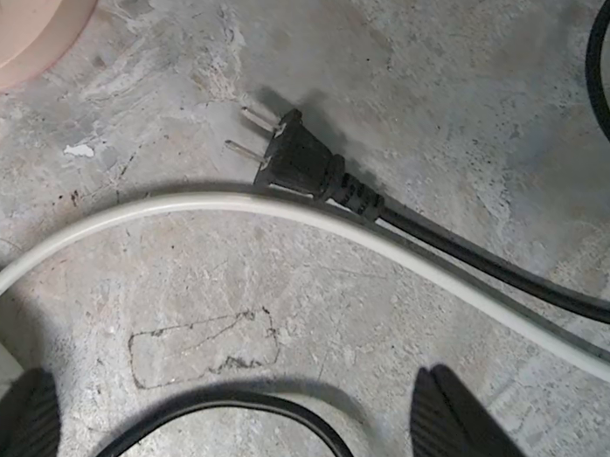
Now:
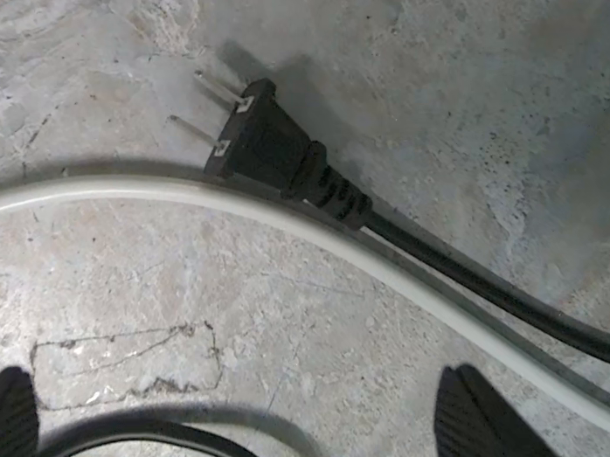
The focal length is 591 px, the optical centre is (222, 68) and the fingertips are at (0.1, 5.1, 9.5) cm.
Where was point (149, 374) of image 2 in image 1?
[221, 354]
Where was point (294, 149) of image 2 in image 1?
[320, 160]
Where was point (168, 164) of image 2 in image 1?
[225, 183]
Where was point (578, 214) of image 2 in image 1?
[552, 198]
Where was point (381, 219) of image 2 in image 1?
[393, 213]
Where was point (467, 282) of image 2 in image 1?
[469, 260]
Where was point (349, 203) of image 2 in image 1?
[365, 200]
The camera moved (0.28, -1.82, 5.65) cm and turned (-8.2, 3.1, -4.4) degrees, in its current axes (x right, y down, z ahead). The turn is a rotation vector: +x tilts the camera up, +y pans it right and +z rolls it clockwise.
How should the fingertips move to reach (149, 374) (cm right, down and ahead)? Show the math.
Match in image 1: (221, 354)
Lens distortion: small
Without the rotation = (221, 354) rotated by (8.2, -3.1, 4.4) degrees = (172, 254)
Parallax in y = 254 - 374 = -120 px
Pixels from centre = 254 - 68 = 186 px
Depth = (focal length * move down - pixels from centre * move ahead) / parallax = (591 * (-1.82) - 186 * 5.65) / (-120) = (-1075.62 - 1050.9) / (-120) = -2126.52 / (-120) = 17.7 cm
Right of the camera: about -2.2 cm
Down from the camera: about 8.6 cm
From the fingertips = (right, down, depth) - fingertips = (-2.2, 8.6, 17.7) - (0.1, 5.1, 9.5) = (-2.3, 3.5, 8.2) cm
If I closed now, would that point be between the fingertips? no
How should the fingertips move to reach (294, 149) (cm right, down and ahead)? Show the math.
Match in image 1: (320, 160)
Lens distortion: small
Without the rotation = (320, 160) rotated by (8.2, -3.1, 4.4) degrees = (282, 80)
Parallax in y = 80 - 149 = -69 px
Pixels from centre = 80 - 68 = 12 px
Depth = (focal length * move down - pixels from centre * move ahead) / parallax = (591 * (-1.82) - 12 * 5.65) / (-69) = (-1075.62 - 67.8) / (-69) = -1143.42 / (-69) = 16.6 cm
Right of the camera: about 2.1 cm
Down from the camera: about 2.1 cm
From the fingertips = (right, down, depth) - fingertips = (2.1, 2.1, 16.6) - (0.1, 5.1, 9.5) = (2.0, -3.0, 7.1) cm
If I closed now, would that point be between the fingertips? no
